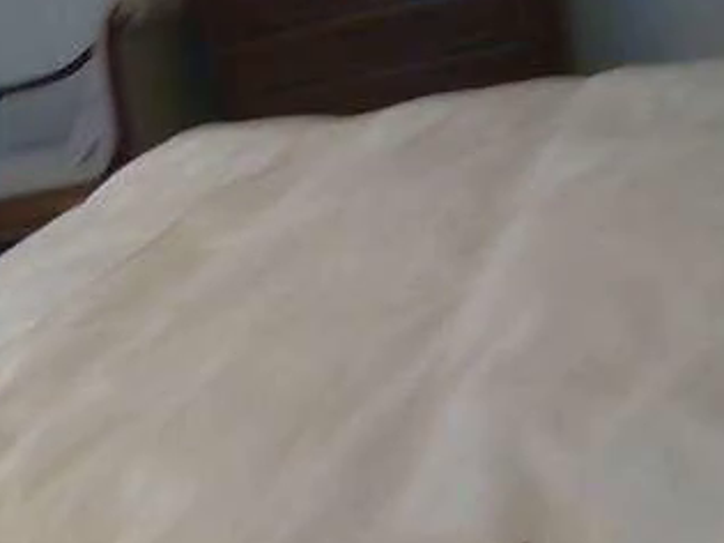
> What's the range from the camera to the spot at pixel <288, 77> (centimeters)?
299.7 cm.
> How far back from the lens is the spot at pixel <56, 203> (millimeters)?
1656 mm.
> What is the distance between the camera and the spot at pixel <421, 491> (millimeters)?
433 mm.
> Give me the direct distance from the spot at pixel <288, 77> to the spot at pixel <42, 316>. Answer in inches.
90.3 in.
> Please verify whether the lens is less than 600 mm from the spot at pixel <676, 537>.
Yes.
